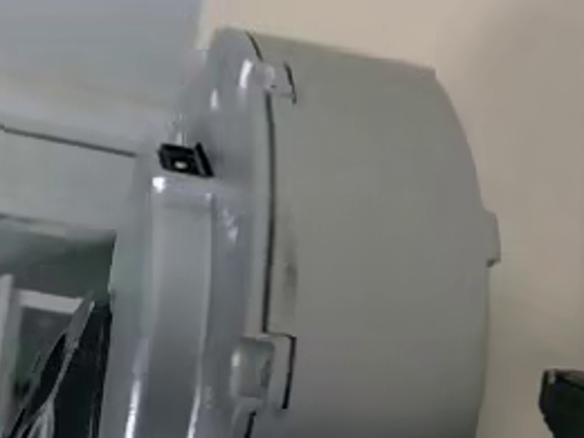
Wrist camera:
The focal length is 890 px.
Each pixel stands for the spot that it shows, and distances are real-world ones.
From pixel (439, 97) to pixel (466, 425) it is 0.039 m.
From pixel (389, 398) to pixel (203, 322) it is 0.020 m.
From pixel (349, 340) to pixel (338, 362) it is 0.002 m.
From the viewpoint of this photo, pixel (389, 398) is 0.083 m away.
Between pixel (349, 340) and pixel (439, 97), the nearer to the camera turns out to be pixel (349, 340).
